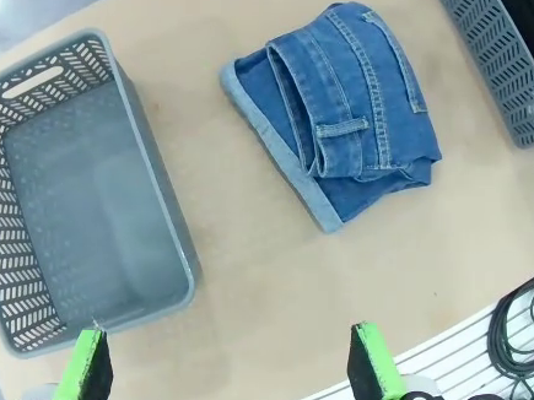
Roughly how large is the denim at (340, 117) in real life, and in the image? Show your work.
Real size ≈ 21.1 cm
Edges: (292, 32), (384, 194)
Apparent size = √((384 - 292)² + (194 - 32)²) = 186 px
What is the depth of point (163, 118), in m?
0.550
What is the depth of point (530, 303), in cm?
60.2
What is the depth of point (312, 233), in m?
0.520
